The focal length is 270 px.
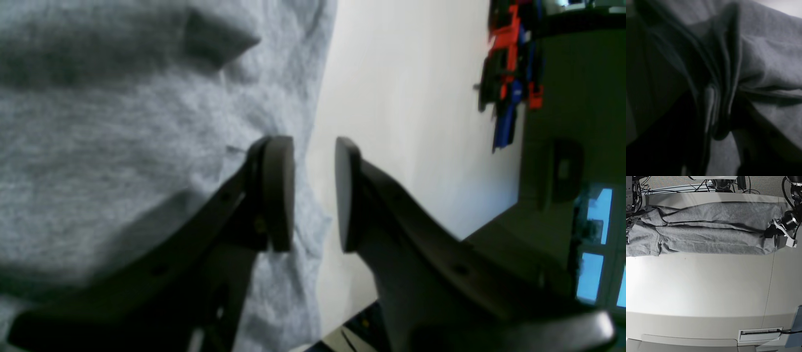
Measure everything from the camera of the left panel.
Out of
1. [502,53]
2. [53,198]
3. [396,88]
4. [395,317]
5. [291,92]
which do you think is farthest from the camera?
[502,53]

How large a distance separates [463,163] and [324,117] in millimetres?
292

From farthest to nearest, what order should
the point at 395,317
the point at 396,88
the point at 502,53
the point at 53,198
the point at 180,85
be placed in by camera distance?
the point at 502,53, the point at 396,88, the point at 180,85, the point at 53,198, the point at 395,317

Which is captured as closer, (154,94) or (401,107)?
(154,94)

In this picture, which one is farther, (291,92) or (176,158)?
(291,92)

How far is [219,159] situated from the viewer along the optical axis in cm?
14.5

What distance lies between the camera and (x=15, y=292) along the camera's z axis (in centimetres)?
9.5

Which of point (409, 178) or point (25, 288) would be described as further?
point (409, 178)

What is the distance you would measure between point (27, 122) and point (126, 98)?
32mm

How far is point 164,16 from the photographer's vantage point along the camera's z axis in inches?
4.50

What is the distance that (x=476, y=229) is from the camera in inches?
18.35

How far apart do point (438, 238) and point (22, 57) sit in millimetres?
143

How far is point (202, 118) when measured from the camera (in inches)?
5.36

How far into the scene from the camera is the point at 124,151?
11.3 cm

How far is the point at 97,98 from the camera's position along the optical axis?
0.347 feet

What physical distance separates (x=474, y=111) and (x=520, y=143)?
1.142ft

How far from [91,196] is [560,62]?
2.314 metres

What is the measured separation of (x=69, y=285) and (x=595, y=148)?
218.0 centimetres

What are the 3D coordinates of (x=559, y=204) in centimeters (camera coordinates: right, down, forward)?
(143.2, 15.8, 154.3)

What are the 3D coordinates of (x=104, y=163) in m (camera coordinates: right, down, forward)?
(-0.086, -0.006, 0.109)

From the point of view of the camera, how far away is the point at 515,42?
450mm

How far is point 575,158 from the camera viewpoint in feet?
5.010

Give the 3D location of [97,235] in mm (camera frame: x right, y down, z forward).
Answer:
(-90, 25, 111)
